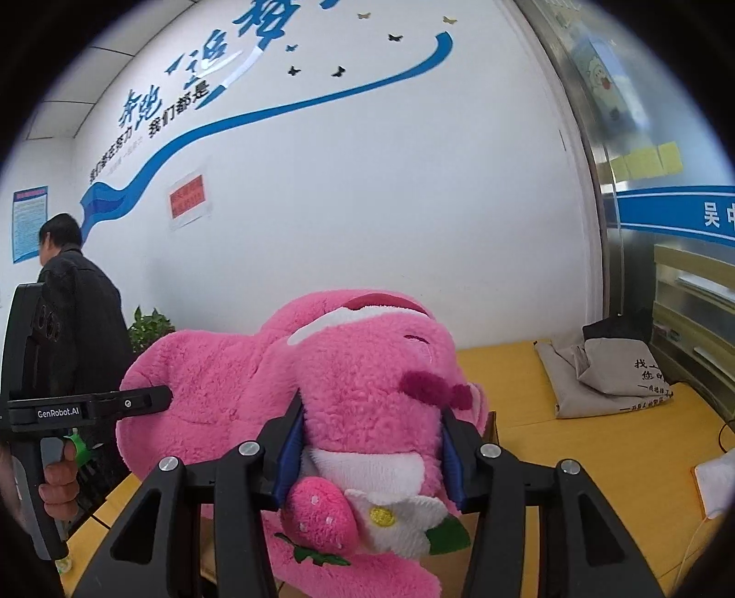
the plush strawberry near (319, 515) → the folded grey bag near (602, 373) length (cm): 63.7
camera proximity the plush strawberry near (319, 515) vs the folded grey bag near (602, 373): plush strawberry
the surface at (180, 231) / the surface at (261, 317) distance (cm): 53.4
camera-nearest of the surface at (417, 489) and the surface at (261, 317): surface at (417, 489)
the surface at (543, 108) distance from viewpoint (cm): 56.4
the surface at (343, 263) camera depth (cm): 87.3
